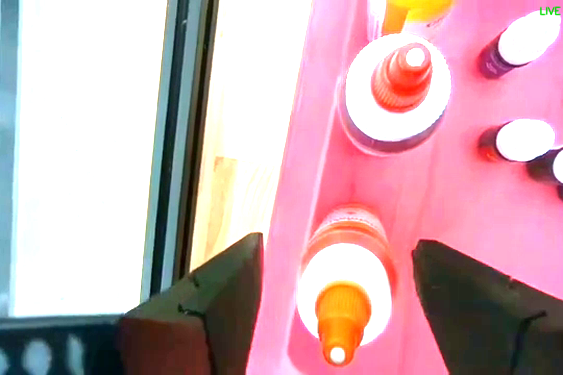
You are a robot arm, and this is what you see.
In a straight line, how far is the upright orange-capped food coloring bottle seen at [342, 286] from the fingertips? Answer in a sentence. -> The gap from the gripper tips to the upright orange-capped food coloring bottle seen at [342, 286] is around 0.8 inches.
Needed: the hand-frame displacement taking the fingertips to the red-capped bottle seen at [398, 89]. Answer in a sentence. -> Relative to the jaws and in their own frame, the red-capped bottle seen at [398, 89] is 0.4 inches to the right, 2.0 inches up and 0.7 inches back.
